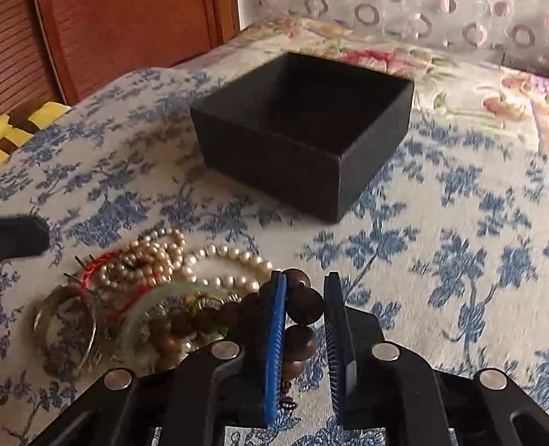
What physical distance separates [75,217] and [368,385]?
26.5 centimetres

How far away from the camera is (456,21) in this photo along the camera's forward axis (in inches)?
59.01

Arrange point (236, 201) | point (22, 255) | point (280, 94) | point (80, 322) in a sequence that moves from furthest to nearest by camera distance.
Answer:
point (280, 94), point (236, 201), point (80, 322), point (22, 255)

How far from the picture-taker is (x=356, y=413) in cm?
6.8

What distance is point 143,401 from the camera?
0.069 meters

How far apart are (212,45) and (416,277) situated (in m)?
1.376

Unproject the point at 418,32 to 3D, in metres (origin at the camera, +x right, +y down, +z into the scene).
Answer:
(0.817, -1.090, 1.664)

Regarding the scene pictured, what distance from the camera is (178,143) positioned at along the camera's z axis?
312 millimetres

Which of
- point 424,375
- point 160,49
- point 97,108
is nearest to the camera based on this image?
point 424,375

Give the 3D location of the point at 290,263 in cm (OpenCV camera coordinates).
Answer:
(1.0, 2.5, 21.0)

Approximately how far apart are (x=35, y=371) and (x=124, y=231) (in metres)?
0.123

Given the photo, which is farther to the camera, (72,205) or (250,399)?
(72,205)

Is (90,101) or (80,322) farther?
(90,101)

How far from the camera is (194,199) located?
0.845ft

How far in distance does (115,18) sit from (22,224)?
3.346 ft

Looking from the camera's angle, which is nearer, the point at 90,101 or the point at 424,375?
the point at 424,375

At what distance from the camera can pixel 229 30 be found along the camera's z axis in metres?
1.358

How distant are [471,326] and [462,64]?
1.195 meters

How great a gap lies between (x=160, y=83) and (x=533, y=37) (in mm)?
1958

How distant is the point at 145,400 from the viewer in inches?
2.75

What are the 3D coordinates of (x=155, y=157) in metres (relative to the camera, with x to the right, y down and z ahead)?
(-0.109, -0.057, 0.300)

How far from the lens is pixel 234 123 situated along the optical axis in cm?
22.0

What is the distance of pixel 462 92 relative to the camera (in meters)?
0.904
